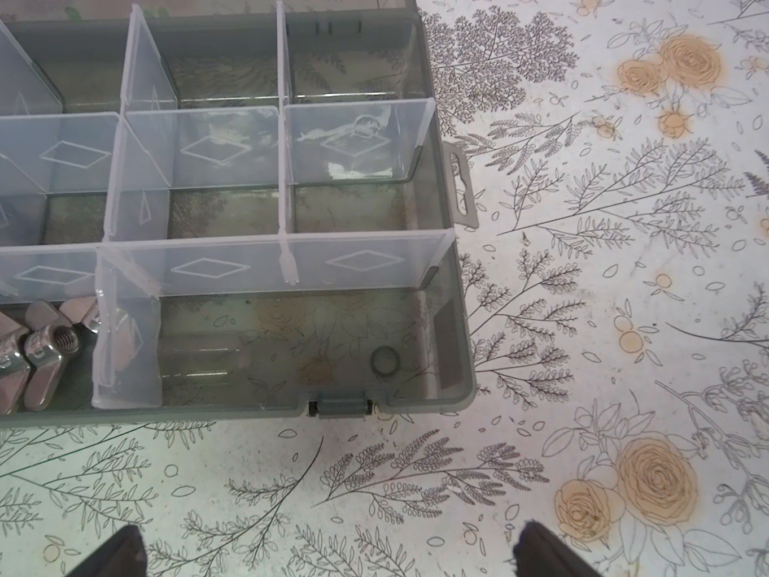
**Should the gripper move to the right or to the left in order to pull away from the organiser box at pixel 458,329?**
left

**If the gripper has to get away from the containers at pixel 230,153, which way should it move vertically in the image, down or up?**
down

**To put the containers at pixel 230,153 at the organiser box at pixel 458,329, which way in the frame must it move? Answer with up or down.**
down

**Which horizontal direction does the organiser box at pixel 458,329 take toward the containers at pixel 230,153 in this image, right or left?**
left

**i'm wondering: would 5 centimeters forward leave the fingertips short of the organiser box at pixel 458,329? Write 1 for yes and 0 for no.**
1

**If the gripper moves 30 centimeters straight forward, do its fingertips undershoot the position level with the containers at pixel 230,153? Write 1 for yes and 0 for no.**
0

